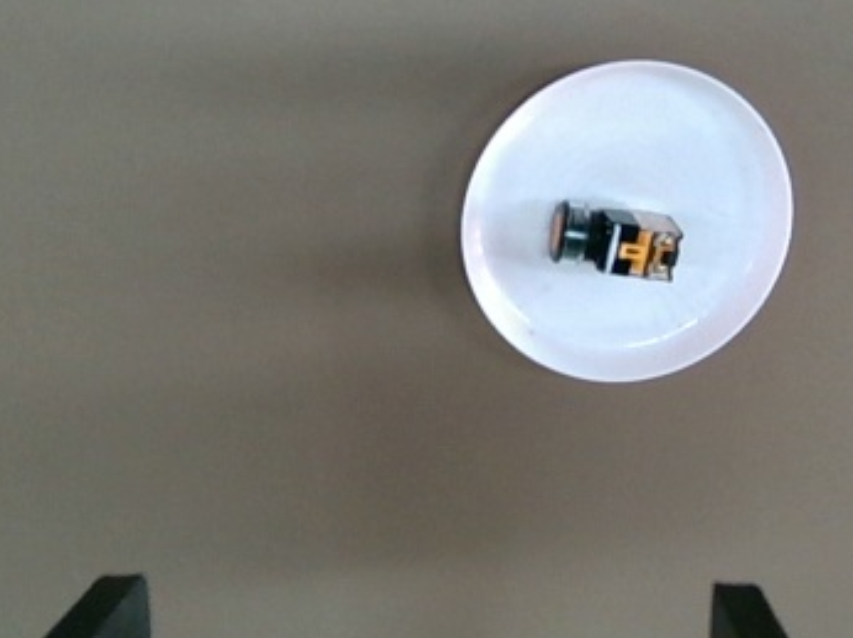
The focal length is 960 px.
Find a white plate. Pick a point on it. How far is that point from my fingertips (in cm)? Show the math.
Where the fingertips would meet: at (439, 607), depth ≈ 16.4 cm
White plate: at (647, 134), depth ≈ 52.3 cm
Ahead = object depth - fingertip depth = 52.3 - 16.4 = 35.9 cm
Right of the fingertips ≈ 9.0 cm
Down from the fingertips ≈ -12.9 cm
Total distance = √(ahead² + right² + down²) = √(35.9² + 9.0² + (-12.9)²) = 39.2 cm
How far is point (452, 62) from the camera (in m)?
0.508
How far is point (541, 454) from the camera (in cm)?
58.9
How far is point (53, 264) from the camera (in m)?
0.522
